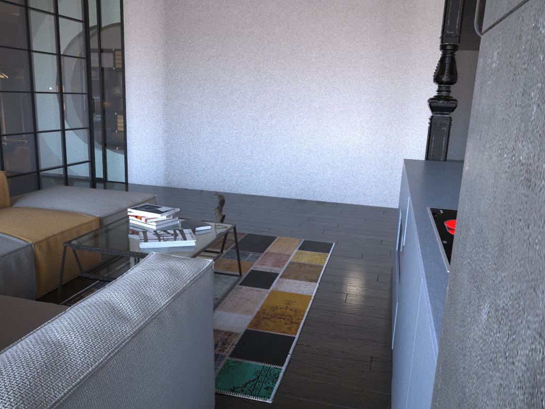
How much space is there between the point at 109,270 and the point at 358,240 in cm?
234

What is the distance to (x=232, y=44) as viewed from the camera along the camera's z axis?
580cm

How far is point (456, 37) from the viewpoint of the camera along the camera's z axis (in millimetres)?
3452

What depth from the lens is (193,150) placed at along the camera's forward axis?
245 inches

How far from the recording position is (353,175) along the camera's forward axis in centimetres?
577

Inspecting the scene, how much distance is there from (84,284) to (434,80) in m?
2.90

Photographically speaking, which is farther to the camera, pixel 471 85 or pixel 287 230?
pixel 471 85

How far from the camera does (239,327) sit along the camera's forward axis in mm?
2599

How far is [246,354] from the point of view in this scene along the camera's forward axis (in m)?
2.32

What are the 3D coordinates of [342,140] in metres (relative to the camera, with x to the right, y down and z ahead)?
(0.85, -0.78, 5.71)

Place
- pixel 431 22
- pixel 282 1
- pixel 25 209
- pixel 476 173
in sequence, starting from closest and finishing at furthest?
pixel 476 173 < pixel 25 209 < pixel 431 22 < pixel 282 1

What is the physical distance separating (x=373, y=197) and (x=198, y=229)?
3270 mm

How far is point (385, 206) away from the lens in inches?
227

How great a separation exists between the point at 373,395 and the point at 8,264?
2.01m

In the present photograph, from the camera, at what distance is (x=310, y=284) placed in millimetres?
3232

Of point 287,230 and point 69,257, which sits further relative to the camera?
point 287,230

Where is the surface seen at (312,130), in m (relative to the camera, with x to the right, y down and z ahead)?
(0.48, -0.90, 5.78)

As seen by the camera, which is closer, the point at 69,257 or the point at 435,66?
the point at 69,257

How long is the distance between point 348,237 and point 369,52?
2.33m

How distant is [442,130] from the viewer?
11.8ft

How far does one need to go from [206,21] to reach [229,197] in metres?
2.18

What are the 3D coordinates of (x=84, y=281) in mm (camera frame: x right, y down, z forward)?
(-1253, 513, 3143)

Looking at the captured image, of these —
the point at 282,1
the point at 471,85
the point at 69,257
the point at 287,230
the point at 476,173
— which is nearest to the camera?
the point at 476,173
